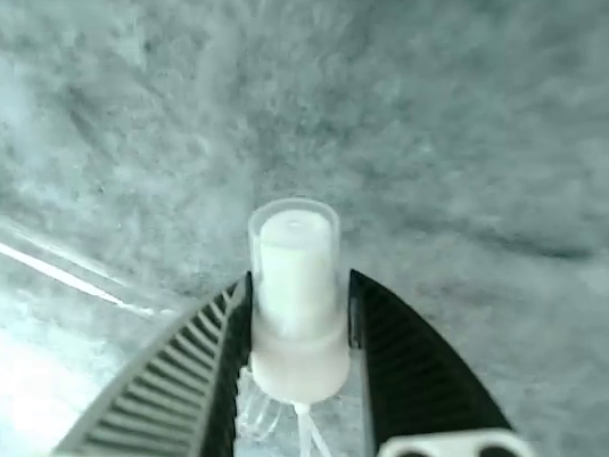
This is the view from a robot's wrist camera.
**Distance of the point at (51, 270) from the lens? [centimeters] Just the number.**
17.8

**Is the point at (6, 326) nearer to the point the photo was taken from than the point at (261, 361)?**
nope

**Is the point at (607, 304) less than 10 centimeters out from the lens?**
nope

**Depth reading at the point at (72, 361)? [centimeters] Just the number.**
20.1

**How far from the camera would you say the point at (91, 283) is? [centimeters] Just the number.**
17.9

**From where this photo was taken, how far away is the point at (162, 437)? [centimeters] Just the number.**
8.3

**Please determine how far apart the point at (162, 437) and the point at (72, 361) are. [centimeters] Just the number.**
13.6

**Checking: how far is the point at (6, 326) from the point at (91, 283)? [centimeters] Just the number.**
4.4

